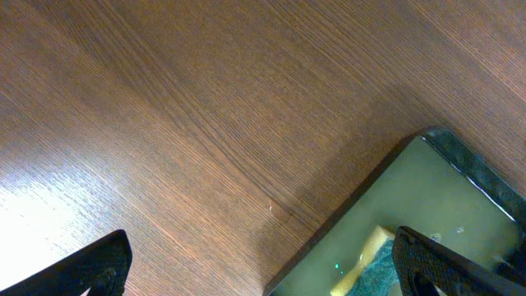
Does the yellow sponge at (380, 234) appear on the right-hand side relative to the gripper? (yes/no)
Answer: yes
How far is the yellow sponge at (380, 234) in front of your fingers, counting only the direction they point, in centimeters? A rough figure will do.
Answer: roughly 15 centimeters
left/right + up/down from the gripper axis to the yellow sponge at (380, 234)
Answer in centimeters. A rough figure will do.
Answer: right by 13 centimeters / down by 14 centimeters
